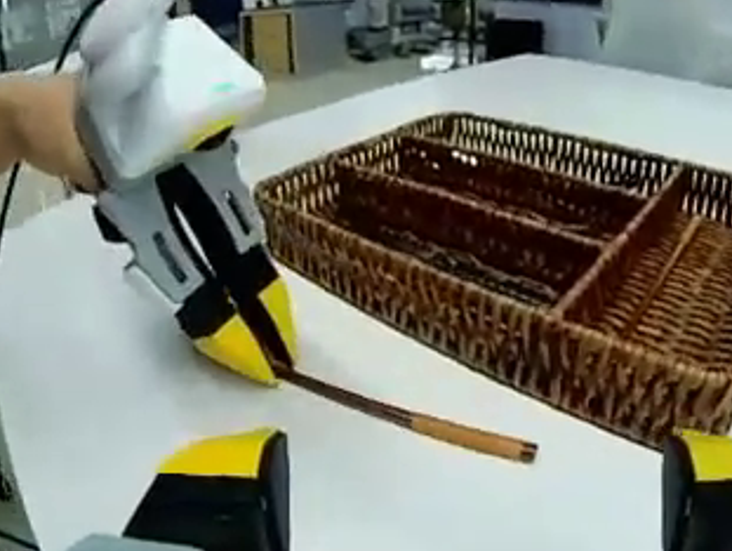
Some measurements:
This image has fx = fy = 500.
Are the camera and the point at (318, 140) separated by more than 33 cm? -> yep
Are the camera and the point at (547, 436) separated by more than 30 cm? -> nope
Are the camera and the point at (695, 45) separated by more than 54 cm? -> yep
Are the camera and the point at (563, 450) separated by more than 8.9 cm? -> yep
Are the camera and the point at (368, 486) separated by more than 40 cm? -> nope
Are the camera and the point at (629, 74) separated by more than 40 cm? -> yep
